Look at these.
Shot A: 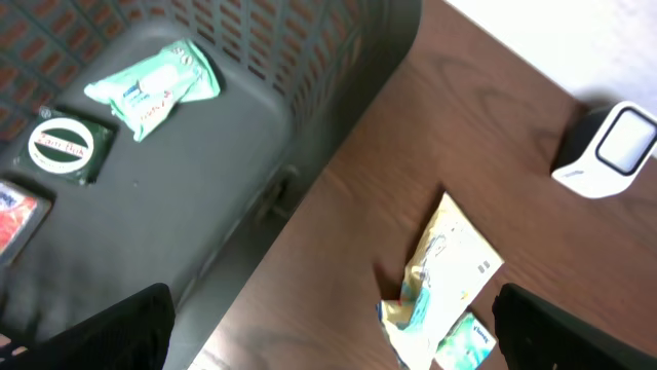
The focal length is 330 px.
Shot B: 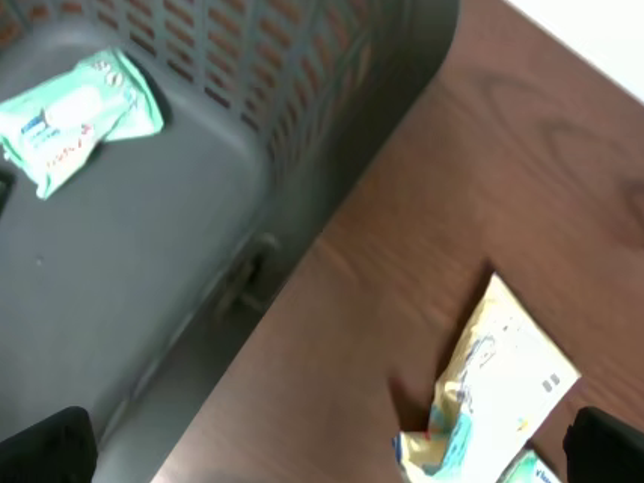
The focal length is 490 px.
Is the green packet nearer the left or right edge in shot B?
Left.
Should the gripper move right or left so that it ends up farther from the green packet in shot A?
Right.
